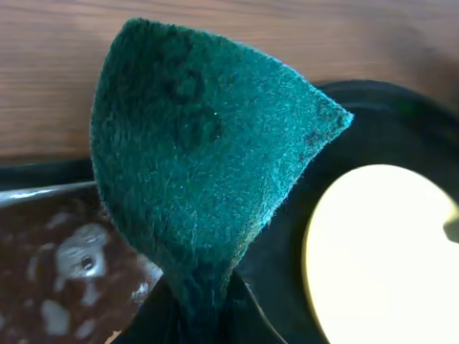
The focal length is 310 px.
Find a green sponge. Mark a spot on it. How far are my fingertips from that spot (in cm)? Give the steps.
Where the fingertips would meet: pixel (197, 282), depth: about 9.5 cm
Green sponge: pixel (213, 123), depth: about 7.8 cm
Forward = object depth - fingertip depth = 7.8 - 9.5 = -1.7 cm
Right of the fingertips: about 0.4 cm
Down from the fingertips: about -4.6 cm
Straight-line distance = sqrt(forward^2 + right^2 + down^2) = sqrt((-1.7)^2 + 0.4^2 + (-4.6)^2) = 4.9 cm
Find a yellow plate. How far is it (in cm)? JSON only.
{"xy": [403, 286], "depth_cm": 26.3}
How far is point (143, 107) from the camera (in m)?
0.081
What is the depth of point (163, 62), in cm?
8.1
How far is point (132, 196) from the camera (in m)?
0.081
